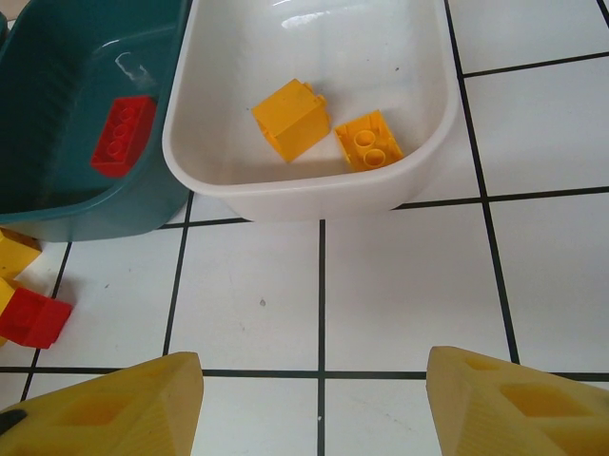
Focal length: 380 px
The gripper needs to line up with the white container at 304,204; what side-to-side move does that take, in metres?
=> left 0.002 m
